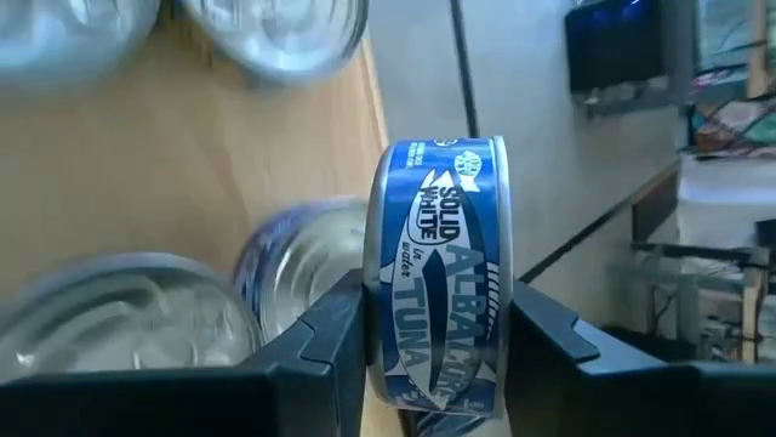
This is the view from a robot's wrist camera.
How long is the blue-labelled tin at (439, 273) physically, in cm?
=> 6.5cm
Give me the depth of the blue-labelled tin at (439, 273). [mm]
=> 84mm
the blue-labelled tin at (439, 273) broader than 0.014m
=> yes
